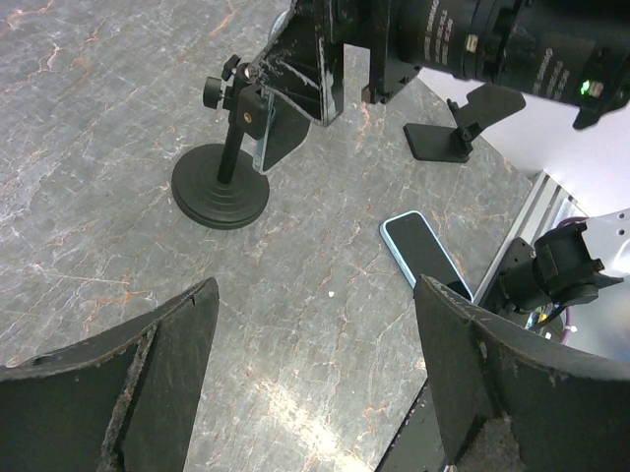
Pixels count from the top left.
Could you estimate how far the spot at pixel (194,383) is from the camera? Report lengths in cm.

12.1 cm.

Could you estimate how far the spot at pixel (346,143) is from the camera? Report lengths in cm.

57.0 cm.

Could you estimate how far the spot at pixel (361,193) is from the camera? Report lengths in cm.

53.9 cm.

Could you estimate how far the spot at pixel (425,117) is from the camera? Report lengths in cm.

67.3 cm.

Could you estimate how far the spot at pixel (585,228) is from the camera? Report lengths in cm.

43.1 cm.

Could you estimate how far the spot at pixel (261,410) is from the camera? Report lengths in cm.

36.9 cm.

